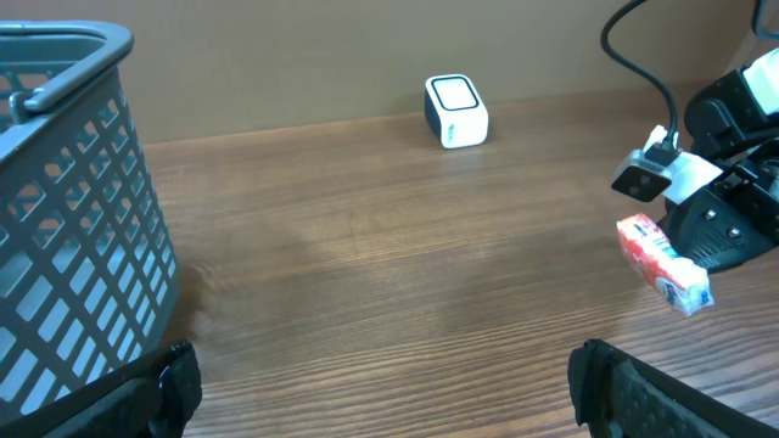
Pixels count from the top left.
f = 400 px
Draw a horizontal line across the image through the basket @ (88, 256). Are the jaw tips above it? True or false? false
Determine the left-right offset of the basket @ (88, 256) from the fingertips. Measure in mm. left: 214 millimeters
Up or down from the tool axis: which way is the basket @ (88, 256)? down
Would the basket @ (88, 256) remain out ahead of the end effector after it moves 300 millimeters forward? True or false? false
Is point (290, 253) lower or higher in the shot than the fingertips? higher
